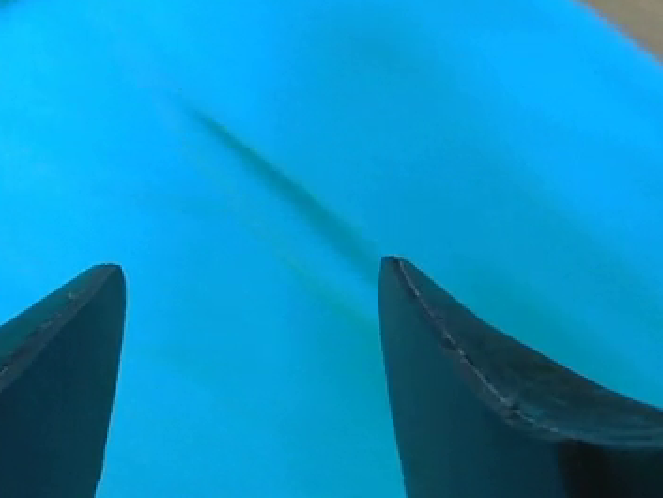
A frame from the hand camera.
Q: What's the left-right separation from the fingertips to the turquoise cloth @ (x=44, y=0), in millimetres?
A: 72mm left
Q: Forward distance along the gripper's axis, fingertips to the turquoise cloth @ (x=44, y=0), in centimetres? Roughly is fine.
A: 13cm
